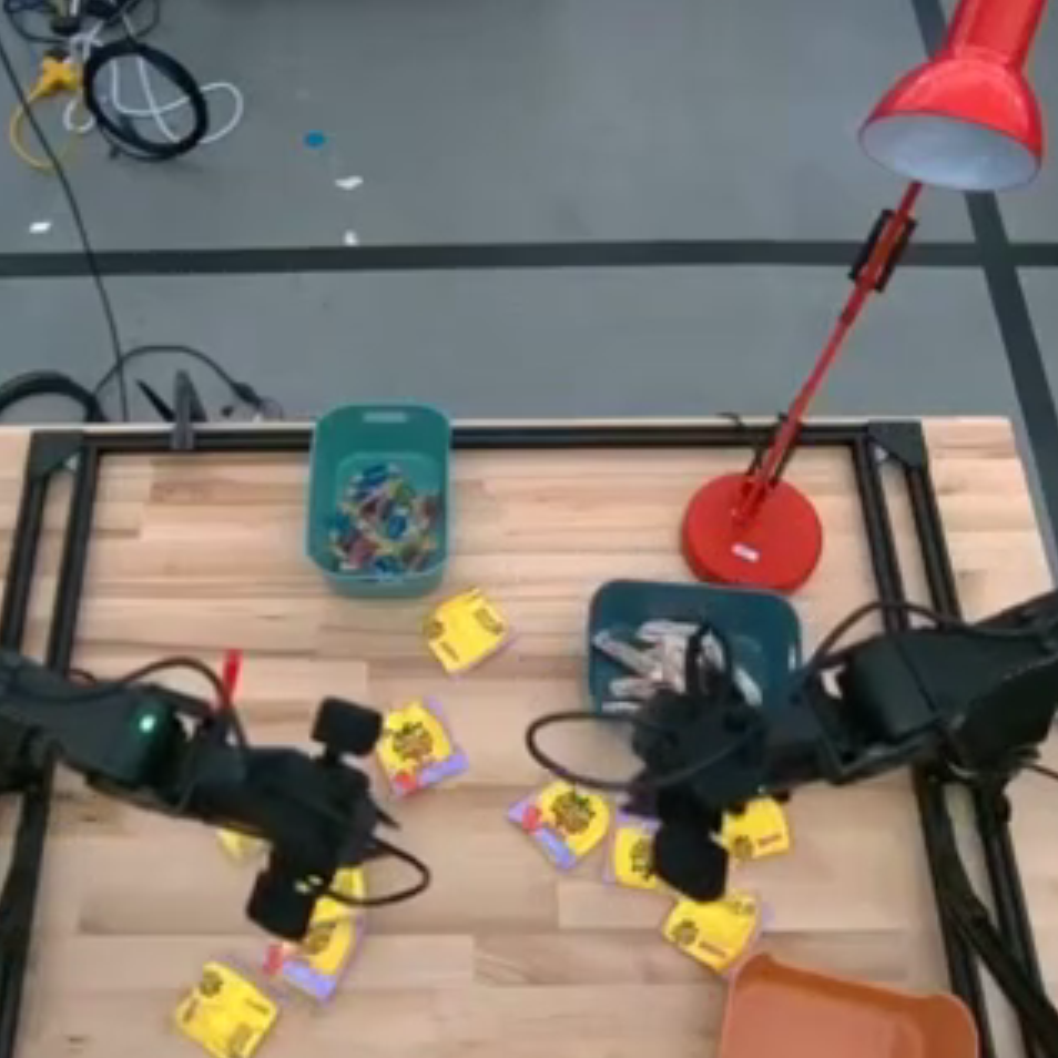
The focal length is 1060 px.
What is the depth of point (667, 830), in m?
0.758
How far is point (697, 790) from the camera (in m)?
0.769
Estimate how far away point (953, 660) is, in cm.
66.8
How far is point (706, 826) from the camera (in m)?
0.773
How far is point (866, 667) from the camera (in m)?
0.677
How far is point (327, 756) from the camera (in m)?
0.839
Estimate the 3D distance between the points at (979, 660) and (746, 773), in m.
0.164
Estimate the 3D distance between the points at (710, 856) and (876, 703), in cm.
16.8
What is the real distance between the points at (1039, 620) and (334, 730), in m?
0.504
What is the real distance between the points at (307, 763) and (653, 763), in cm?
23.9
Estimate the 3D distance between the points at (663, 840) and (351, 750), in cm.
24.5
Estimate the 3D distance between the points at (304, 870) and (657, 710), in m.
0.298
